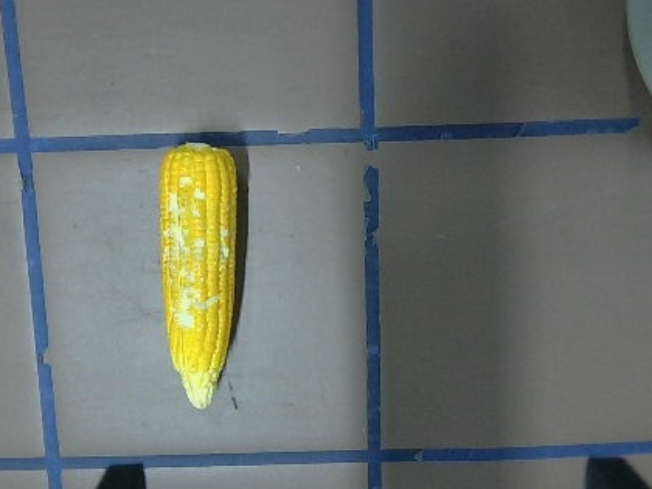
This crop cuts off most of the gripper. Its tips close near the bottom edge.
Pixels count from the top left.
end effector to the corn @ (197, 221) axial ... 29.7 cm
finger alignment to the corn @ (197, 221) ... left 8.1 cm, then up 2.3 cm
